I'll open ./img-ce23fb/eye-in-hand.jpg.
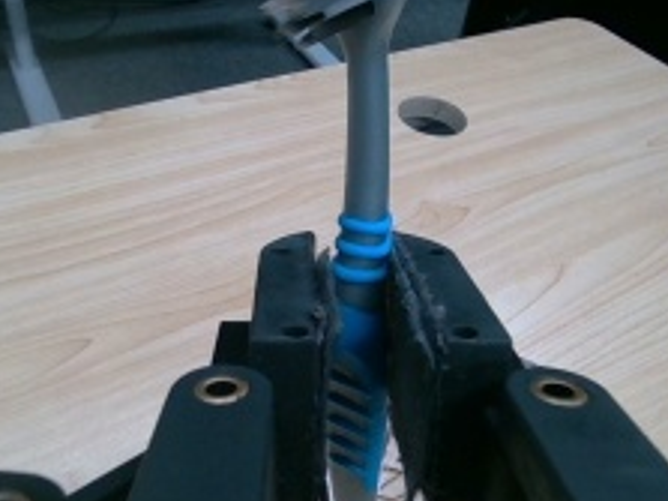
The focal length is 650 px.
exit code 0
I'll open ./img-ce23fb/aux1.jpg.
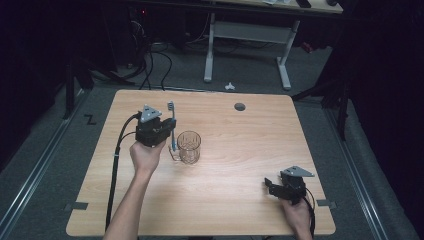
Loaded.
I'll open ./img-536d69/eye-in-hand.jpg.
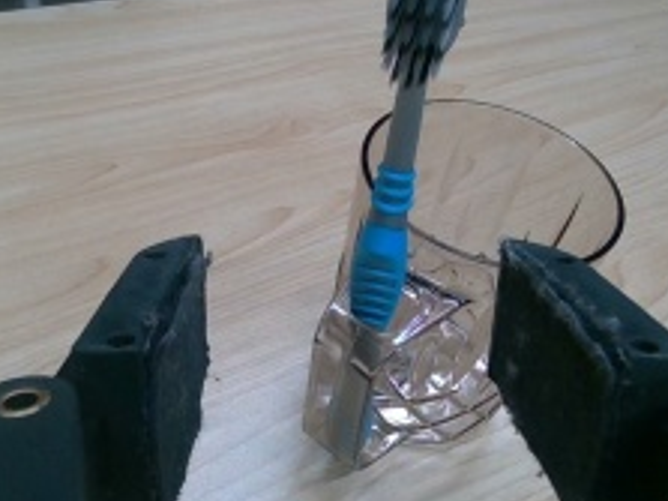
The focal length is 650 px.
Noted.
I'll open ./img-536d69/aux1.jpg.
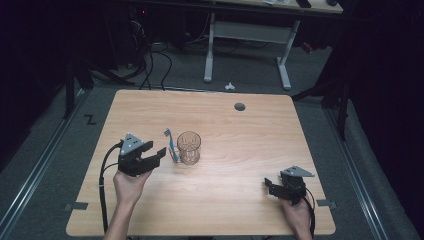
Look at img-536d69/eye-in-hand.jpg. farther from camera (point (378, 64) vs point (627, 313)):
Point (378, 64)
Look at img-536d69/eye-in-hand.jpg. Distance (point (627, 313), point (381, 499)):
16.2 centimeters
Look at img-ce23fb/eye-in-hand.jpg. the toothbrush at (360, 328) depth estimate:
10.2 centimeters
